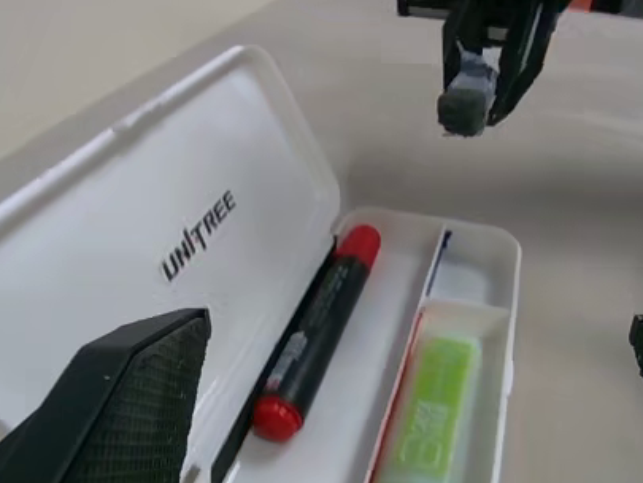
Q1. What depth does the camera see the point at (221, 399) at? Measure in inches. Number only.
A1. 8.3

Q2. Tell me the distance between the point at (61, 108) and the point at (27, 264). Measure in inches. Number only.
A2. 11.4

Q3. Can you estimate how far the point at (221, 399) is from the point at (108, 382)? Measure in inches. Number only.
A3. 5.7

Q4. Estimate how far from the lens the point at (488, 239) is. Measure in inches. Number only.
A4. 11.3

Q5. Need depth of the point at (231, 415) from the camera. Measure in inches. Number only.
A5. 8.1

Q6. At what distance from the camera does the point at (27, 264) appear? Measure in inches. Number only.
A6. 6.5

